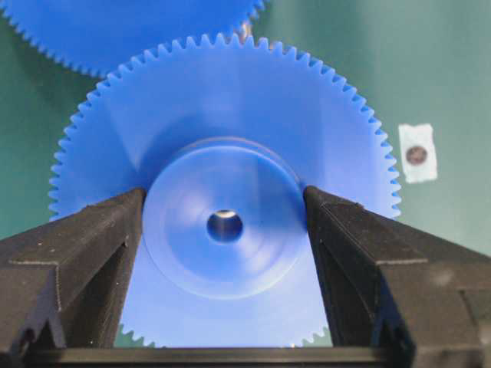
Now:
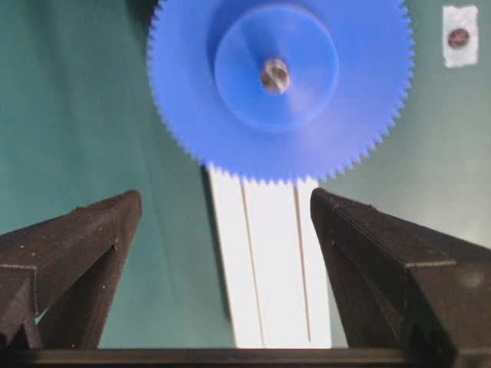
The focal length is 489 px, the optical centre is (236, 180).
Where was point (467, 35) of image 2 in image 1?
[425, 152]
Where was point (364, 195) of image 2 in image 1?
hidden
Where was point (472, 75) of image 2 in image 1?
[435, 190]
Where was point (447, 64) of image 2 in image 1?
[408, 180]
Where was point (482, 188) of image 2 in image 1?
hidden
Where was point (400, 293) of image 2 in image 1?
on the gripper
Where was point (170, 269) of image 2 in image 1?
out of view
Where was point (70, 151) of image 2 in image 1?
hidden
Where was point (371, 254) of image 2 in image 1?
on the gripper
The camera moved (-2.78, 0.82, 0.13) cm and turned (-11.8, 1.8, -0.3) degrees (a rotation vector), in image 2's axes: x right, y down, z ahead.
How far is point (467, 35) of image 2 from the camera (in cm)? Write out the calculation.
Same point in image 1: (425, 152)
Lens distortion: small
Corrected for the turn = (425, 152) rotated by (11.8, -1.8, 0.3) degrees = (414, 50)
Parallax in x = 414 - 467 = -53 px
Pixels from centre = 414 - 236 = 178 px
Depth = (focal length * move right - pixels from centre * move ahead) / parallax = (489 * (-2.78) - 178 * 0.13) / (-53) = (-1359.42 - 23.14) / (-53) = -1382.56 / (-53) = 26.1 cm
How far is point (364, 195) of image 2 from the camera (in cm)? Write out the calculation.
Same point in image 1: hidden, so can't triangulate
Depth ~ 28.8 cm
